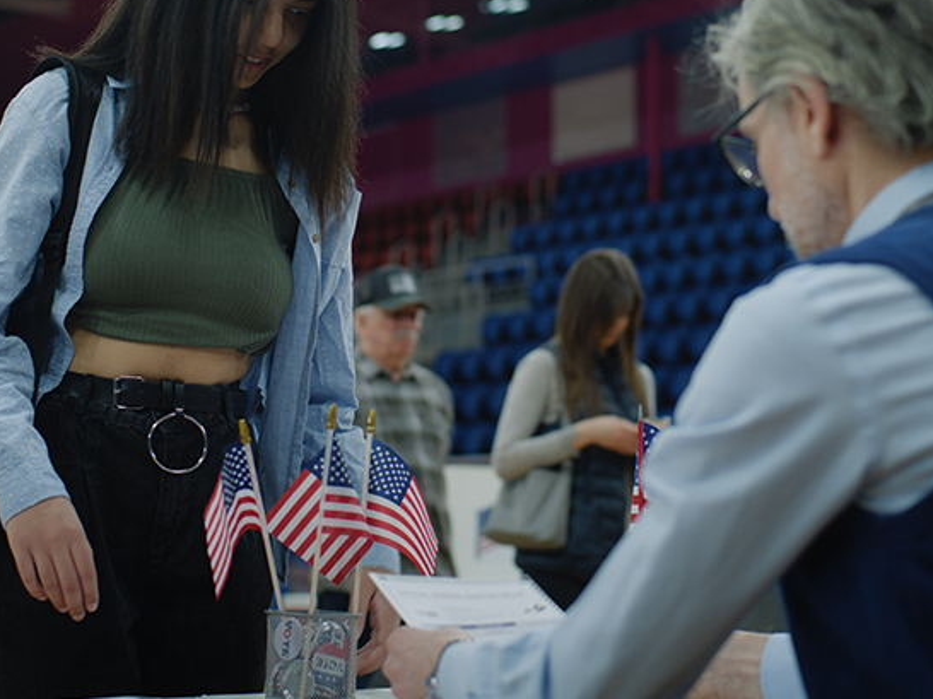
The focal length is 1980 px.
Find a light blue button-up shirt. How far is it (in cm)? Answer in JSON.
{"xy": [11, 258], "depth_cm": 206.1}
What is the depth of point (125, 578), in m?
2.098
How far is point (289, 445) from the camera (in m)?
2.282
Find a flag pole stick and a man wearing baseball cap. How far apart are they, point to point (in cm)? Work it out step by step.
Flag pole stick: pixel (322, 508), depth ~ 198.3 cm
Man wearing baseball cap: pixel (405, 388), depth ~ 465.7 cm
Gap across the image ~ 9.7 cm
Depth gap = 465.7 - 198.3 = 267.4 cm
Straight-line distance = sqrt(gap across the image**2 + depth gap**2) = sqrt(9.7**2 + 267.4**2) = 267.6 cm
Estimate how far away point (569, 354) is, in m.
4.158
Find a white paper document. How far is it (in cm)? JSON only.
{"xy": [469, 604], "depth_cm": 185.1}
